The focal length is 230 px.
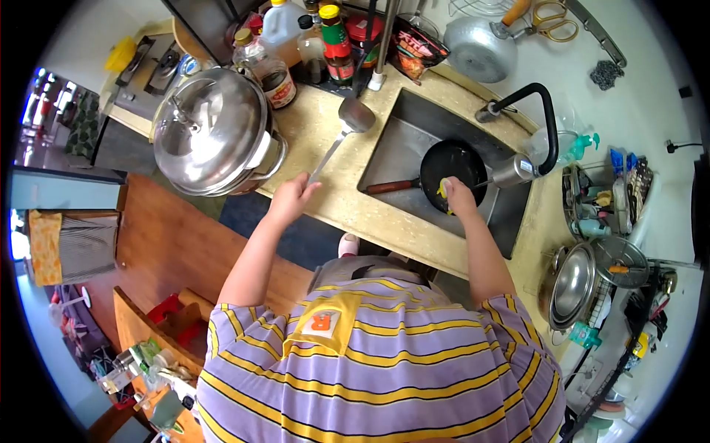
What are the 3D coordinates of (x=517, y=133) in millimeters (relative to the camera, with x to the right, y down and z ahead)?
(545, -273, 633)

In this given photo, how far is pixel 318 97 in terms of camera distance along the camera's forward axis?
59.7 centimetres

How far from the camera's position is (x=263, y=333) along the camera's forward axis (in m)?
0.262

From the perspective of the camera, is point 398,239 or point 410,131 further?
point 410,131

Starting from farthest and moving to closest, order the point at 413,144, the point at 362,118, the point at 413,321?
the point at 413,144, the point at 362,118, the point at 413,321

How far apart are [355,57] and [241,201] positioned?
129.0 cm

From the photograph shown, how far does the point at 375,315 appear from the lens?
0.932 feet

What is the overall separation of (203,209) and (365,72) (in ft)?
4.554

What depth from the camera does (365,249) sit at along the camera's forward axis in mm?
1569

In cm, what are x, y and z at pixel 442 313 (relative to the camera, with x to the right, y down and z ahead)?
(11.5, 14.7, 29.0)

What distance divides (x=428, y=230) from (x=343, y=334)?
1.442ft

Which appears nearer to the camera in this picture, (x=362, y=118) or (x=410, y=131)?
(x=362, y=118)

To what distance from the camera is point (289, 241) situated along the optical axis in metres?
1.296

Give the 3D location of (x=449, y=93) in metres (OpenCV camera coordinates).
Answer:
(0.277, -0.375, 0.618)

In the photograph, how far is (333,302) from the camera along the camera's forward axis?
29.8 cm

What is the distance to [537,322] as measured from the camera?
1.913 ft

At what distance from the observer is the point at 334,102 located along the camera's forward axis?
0.592m

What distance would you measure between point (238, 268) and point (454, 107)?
72.0 cm

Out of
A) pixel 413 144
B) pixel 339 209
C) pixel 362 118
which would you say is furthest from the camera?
pixel 413 144

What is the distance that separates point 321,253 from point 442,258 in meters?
0.908

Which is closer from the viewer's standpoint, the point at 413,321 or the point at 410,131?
the point at 413,321

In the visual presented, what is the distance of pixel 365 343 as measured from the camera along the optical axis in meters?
0.238

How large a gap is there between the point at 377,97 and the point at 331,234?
91.6 cm
